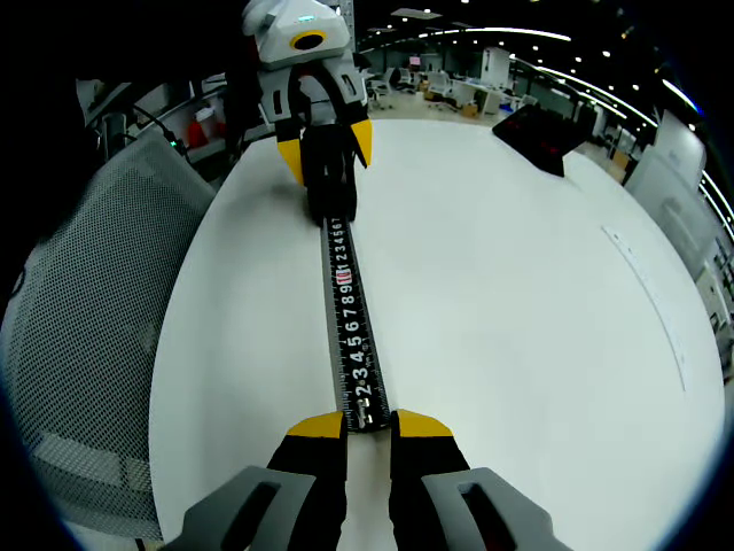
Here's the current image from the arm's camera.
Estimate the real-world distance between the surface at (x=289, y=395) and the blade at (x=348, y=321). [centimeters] 5.9 cm
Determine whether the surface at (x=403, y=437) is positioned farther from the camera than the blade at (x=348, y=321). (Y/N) N
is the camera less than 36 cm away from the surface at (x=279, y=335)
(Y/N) Y
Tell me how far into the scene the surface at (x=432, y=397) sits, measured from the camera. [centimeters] 13.0 cm
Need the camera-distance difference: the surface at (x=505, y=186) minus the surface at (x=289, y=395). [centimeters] 13.8 cm
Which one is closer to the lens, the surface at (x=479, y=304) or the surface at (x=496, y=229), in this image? the surface at (x=479, y=304)
